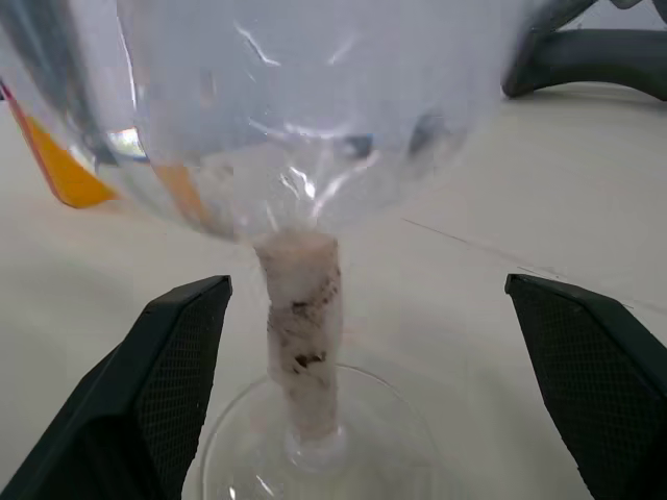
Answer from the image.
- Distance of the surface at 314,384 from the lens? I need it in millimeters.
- The depth is 101 millimeters.
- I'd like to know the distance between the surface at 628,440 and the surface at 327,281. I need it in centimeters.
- My estimate is 5.5 centimeters.
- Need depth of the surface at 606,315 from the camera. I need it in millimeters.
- Estimated at 71 millimeters.
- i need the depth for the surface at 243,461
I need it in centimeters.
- Around 12.2 centimeters.
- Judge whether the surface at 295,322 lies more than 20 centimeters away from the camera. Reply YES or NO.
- NO
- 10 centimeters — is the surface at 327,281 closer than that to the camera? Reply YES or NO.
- YES
